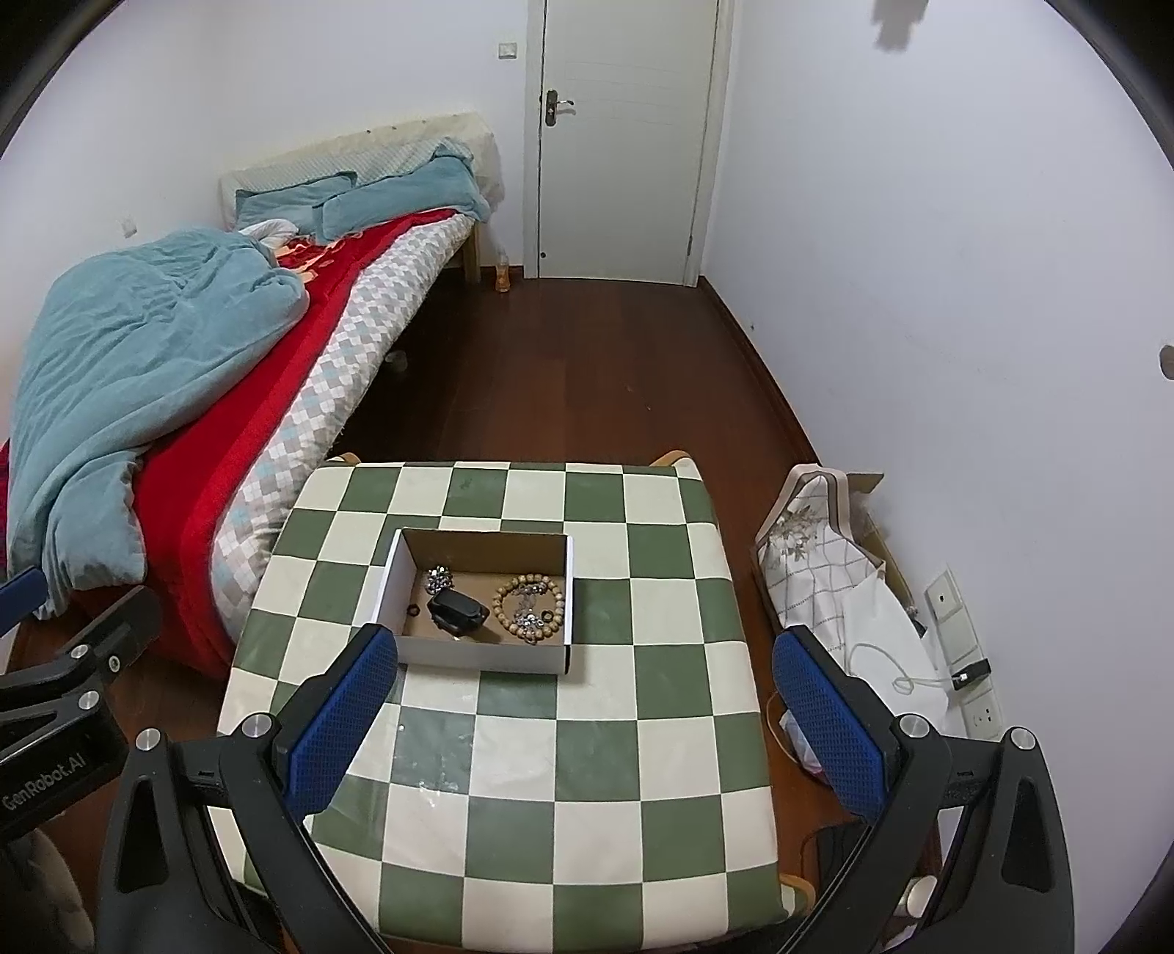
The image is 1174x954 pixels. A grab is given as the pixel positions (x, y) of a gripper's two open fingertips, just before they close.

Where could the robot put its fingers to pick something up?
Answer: [[420, 602], [500, 629]]

